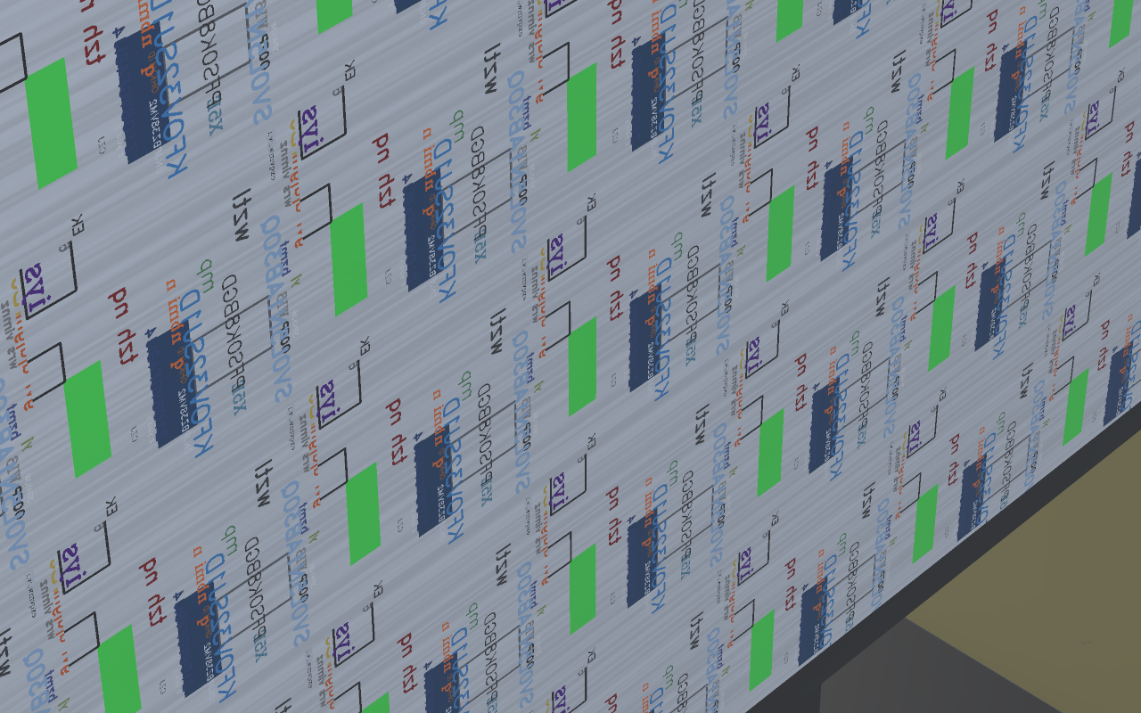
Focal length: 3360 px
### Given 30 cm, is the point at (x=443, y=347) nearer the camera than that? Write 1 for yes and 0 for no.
0

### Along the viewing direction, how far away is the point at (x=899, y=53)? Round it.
approx. 66 cm

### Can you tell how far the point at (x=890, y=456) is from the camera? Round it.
approx. 73 cm

